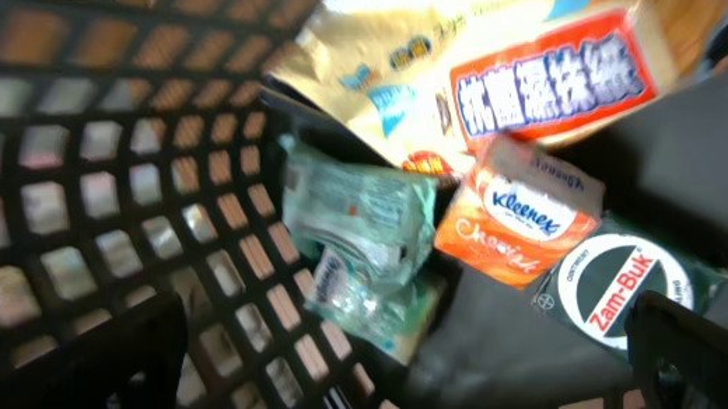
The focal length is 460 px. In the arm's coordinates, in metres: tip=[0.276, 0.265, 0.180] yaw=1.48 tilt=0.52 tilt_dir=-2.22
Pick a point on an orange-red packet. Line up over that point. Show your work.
Orange-red packet: pixel (527, 206)
Spot straight below the gripper: (511, 198)
Offset right in the picture ≈ 0.005 m
Offset up in the picture ≈ -0.003 m
Picture right, in the arm's axes = (cos(yaw), sin(yaw)) = (cos(1.48), sin(1.48)) = (0.091, 0.996)
Picture up, in the arm's axes = (-sin(yaw), cos(yaw)) = (-0.996, 0.091)
Move = offset right · picture right + offset up · picture up = 0.005 · (0.091, 0.996) + (-0.003) · (-0.996, 0.091) = (0.003, 0.005) m
Target = tip + move = (0.276, 0.265) + (0.003, 0.005) = (0.279, 0.270) m
Distance to move = √(0.003² + 0.005²) = 0.006 m
Already lined up (within 0.02 m)? 0.006 < 0.02, so yes
